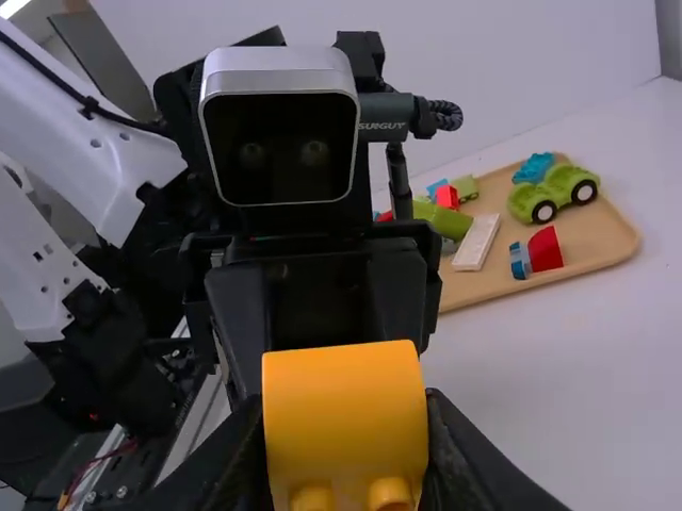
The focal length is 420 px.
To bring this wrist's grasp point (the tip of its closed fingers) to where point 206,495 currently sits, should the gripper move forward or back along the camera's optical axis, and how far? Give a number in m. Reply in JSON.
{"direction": "back", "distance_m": 0.039}

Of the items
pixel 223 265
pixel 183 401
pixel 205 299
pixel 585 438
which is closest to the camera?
pixel 223 265

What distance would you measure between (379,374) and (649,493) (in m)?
0.263

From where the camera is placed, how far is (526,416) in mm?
314

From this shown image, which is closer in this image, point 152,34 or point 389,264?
point 389,264

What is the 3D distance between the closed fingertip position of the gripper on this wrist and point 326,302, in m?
0.064

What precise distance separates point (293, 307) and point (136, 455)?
14.06 inches

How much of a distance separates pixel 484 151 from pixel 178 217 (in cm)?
61.6

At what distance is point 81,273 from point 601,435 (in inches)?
16.62

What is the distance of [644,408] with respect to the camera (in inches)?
11.06

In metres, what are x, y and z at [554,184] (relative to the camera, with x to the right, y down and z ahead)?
(0.252, -0.090, 0.494)

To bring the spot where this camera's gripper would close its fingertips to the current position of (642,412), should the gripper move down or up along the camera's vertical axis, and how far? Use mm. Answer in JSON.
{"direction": "down", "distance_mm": 68}

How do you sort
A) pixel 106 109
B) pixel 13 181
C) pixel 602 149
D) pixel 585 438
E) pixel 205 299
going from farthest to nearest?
pixel 602 149
pixel 13 181
pixel 585 438
pixel 106 109
pixel 205 299

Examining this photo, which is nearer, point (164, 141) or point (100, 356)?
point (164, 141)

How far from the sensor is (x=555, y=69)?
0.656 metres

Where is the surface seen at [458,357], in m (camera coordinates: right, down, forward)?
(0.108, 0.090, 0.389)

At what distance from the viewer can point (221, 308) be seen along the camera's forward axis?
0.128m

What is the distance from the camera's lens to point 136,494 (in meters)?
0.367

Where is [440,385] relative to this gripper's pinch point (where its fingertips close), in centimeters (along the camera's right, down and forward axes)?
(8.7, 7.7, 27.8)

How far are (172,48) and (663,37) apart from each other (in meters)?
0.768

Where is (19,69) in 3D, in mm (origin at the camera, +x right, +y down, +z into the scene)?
(-177, -105, 227)

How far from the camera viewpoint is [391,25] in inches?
25.12

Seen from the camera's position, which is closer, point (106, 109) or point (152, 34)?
point (106, 109)

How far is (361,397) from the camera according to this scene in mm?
80

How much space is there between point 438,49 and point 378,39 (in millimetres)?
602

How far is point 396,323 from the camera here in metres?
0.128

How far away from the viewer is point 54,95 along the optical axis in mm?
232
